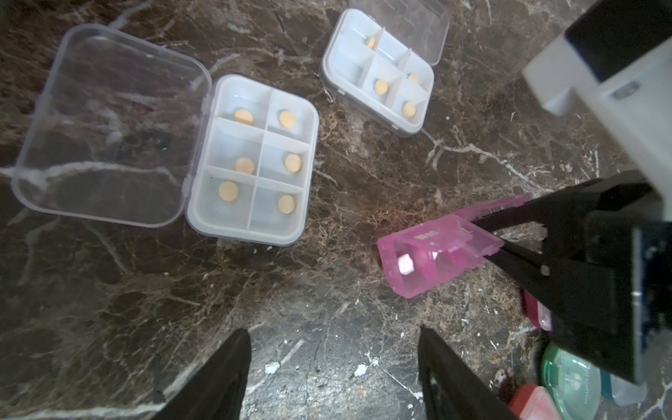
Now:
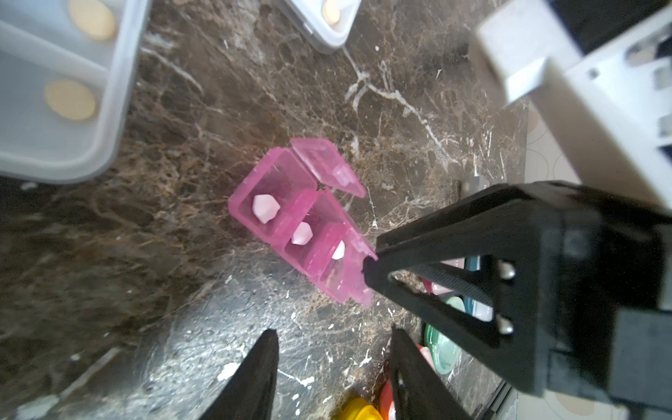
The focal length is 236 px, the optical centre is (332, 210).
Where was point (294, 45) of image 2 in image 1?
[385, 138]
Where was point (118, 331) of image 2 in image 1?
[302, 330]
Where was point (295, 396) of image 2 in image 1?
[410, 405]
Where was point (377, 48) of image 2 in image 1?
[448, 118]
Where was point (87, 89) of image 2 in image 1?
[291, 197]
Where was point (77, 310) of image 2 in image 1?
[286, 314]
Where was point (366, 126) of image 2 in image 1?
[446, 179]
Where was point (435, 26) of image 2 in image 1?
[501, 79]
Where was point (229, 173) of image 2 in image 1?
[353, 230]
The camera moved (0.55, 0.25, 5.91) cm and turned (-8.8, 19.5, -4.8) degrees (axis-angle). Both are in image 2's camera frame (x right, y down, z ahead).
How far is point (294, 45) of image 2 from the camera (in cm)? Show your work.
In image 1: (385, 138)
Lens distortion: small, but non-square pixels can throw off triangulation
Estimated depth ≈ 13.6 cm
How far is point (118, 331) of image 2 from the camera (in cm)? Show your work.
In image 1: (302, 330)
Lens distortion: small, but non-square pixels can throw off triangulation
Estimated depth ≈ 9.2 cm
